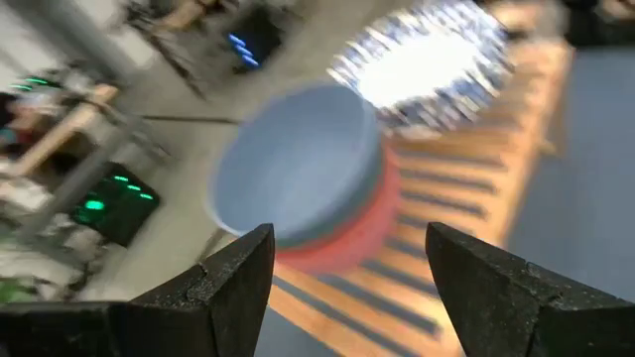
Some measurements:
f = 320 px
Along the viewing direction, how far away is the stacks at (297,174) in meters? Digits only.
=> 0.31
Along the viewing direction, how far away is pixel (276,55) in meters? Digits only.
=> 3.31
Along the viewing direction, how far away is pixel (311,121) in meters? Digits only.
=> 0.30
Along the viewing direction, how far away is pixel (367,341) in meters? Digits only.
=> 0.25
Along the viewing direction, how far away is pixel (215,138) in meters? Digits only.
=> 2.90
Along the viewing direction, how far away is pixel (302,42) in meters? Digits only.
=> 3.23
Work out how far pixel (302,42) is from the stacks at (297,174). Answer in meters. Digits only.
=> 3.24
